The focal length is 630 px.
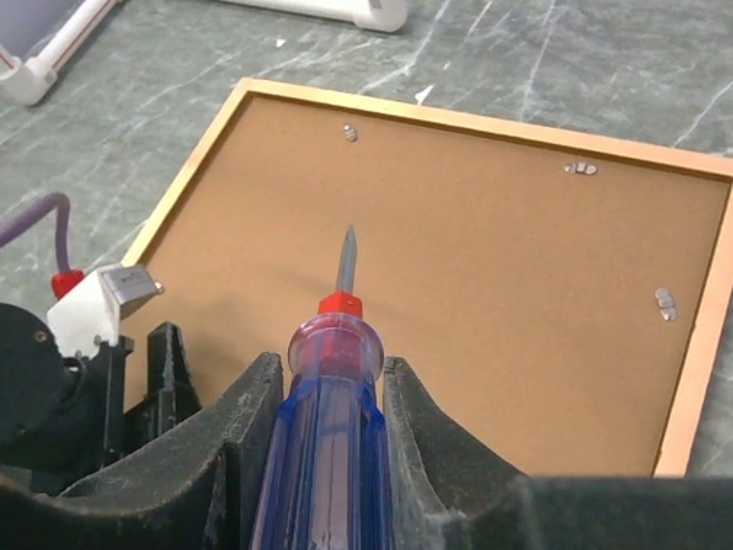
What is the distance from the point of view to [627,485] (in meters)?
0.03

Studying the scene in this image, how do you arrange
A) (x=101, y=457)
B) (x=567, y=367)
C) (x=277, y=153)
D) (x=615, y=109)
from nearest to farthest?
(x=101, y=457) < (x=567, y=367) < (x=615, y=109) < (x=277, y=153)

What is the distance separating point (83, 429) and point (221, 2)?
53.1 cm

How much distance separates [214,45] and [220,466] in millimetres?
654

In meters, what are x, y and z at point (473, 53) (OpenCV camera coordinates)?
(0.095, -0.197, 0.564)

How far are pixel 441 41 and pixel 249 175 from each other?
215 millimetres

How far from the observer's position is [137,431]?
33.8 cm

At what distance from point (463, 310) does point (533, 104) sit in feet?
0.65

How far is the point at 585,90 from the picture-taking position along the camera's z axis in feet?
1.68

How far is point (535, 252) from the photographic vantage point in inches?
17.34

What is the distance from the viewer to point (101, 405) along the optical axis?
339mm

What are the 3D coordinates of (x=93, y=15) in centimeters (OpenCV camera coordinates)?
(-31.2, -29.7, 71.8)

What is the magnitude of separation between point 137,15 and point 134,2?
29mm

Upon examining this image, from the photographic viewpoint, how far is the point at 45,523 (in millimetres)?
40

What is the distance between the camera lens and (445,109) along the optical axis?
54.0cm

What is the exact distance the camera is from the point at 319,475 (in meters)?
0.11

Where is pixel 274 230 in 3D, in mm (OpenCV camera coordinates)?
(-74, -35, 506)

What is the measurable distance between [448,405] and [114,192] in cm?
38.3

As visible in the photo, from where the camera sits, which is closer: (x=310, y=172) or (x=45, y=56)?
(x=310, y=172)

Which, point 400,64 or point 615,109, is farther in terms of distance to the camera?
point 400,64

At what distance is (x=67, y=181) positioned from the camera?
2.026 feet

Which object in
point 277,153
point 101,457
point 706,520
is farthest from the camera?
point 277,153

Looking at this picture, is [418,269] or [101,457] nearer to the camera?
[101,457]
